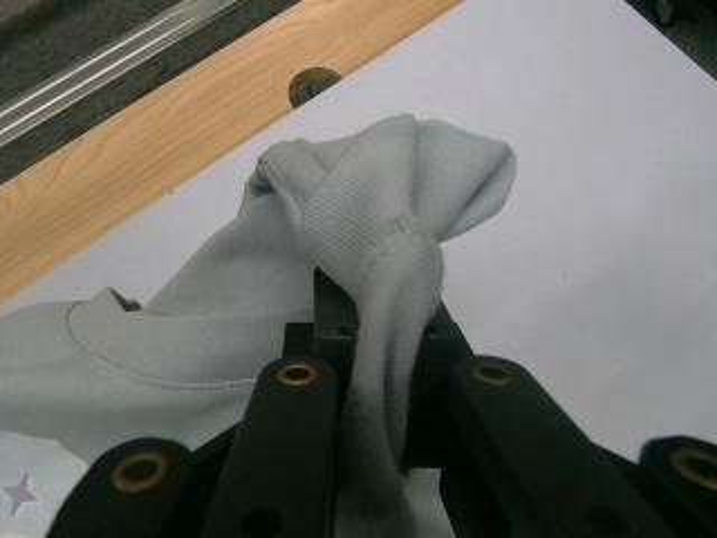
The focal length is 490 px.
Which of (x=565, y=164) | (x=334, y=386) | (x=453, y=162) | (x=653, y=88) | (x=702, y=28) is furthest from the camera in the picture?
(x=702, y=28)

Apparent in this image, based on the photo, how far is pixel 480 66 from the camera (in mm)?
399

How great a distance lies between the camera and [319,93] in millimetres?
402

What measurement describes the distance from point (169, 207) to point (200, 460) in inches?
12.31

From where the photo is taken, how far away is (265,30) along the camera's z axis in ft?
1.367

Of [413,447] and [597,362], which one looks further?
[597,362]

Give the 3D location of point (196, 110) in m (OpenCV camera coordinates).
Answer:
(-0.135, -0.131, 0.389)

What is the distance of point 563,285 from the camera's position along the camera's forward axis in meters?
0.352

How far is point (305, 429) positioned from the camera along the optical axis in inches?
2.42

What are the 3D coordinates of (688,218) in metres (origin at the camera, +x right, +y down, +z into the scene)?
(0.239, -0.037, 0.376)

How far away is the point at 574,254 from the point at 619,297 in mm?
41

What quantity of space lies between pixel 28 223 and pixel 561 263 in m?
0.397

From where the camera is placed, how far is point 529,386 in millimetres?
72

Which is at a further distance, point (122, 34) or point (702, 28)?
point (702, 28)

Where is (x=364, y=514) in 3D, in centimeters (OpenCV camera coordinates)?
(0.1, 4.1, 8.1)

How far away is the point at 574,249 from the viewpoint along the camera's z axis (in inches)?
14.18

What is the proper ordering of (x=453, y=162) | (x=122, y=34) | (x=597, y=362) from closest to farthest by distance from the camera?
(x=453, y=162)
(x=597, y=362)
(x=122, y=34)

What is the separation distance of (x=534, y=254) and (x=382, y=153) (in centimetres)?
29.0

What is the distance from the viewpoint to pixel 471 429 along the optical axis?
0.218 ft

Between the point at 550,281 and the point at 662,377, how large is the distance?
0.093 metres

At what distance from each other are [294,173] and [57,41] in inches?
50.35

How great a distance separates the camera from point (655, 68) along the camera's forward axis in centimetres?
41.3

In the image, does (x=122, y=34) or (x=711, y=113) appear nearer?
(x=711, y=113)
